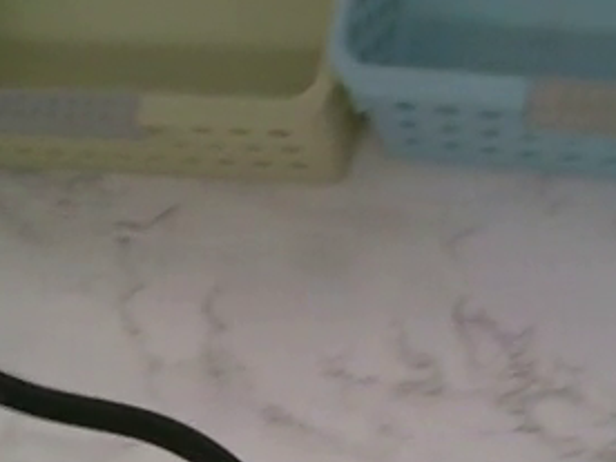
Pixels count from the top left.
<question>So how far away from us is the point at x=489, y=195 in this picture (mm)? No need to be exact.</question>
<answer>around 351 millimeters</answer>
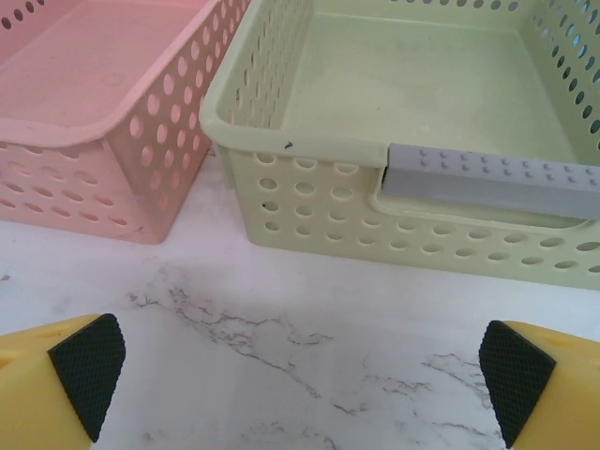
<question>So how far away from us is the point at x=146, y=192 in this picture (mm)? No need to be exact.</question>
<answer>around 162 millimeters</answer>
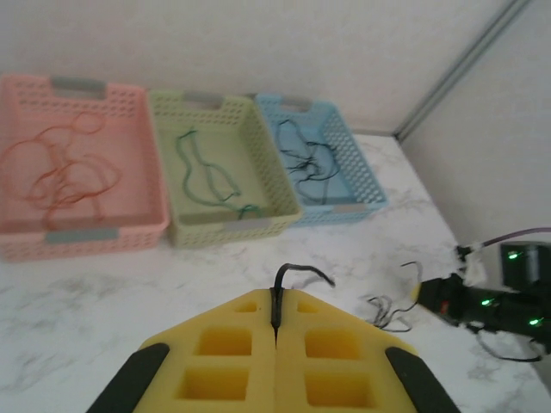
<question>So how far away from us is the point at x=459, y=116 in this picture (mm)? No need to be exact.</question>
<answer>around 855 millimeters</answer>
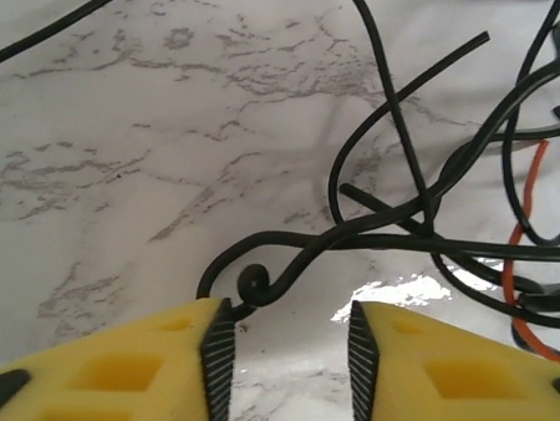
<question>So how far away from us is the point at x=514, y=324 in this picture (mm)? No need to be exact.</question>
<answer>around 121 millimeters</answer>
